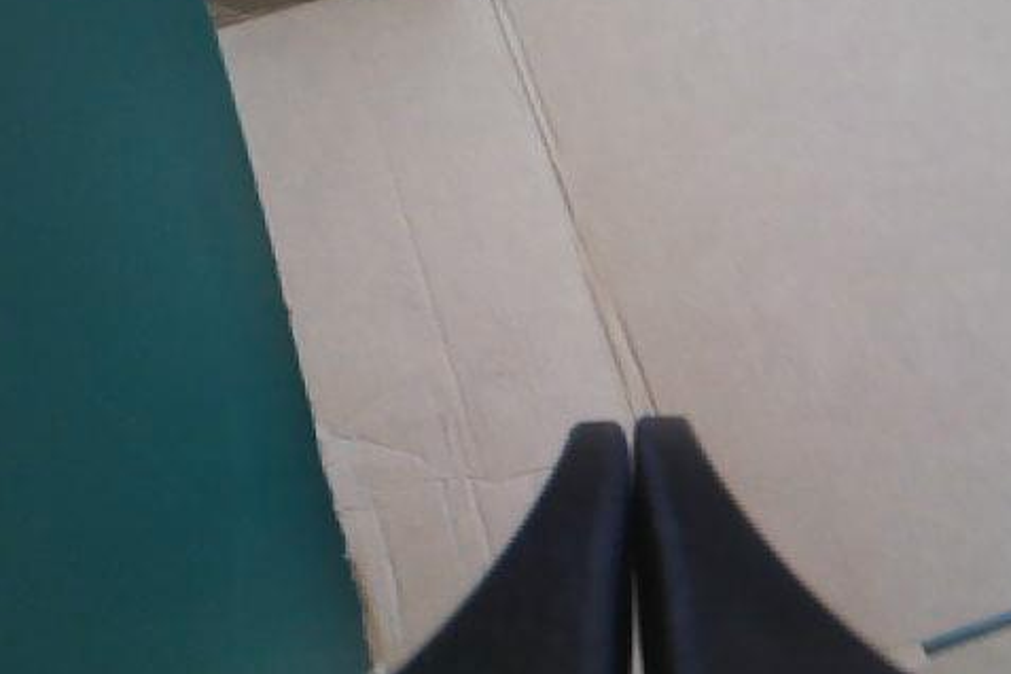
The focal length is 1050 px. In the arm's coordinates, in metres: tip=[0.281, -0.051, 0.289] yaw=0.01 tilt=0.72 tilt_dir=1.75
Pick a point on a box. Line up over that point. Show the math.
Box: pixel (842, 187)
Going straight down, the gripper lands at: (736, 558)
Gap right in the picture ≈ 0.043 m
Gap up in the picture ≈ 0.117 m
Picture right, in the arm's axes = (cos(yaw), sin(yaw)) = (cos(0.01), sin(0.01)) = (1.000, 0.010)
Picture up, in the arm's axes = (-sin(yaw), cos(yaw)) = (-0.010, 1.000)
Move = gap right × picture right + gap up × picture up = 0.043 × (1.000, 0.010) + 0.117 × (-0.010, 1.000) = (0.042, 0.117) m
Goal = tip + move = (0.281, -0.051) + (0.042, 0.117) = (0.323, 0.066) m
Distance to move = √(0.042² + 0.117²) = 0.124 m
Lined up before the move (within 0.02 m)? 0.124 ≥ 0.02, so no
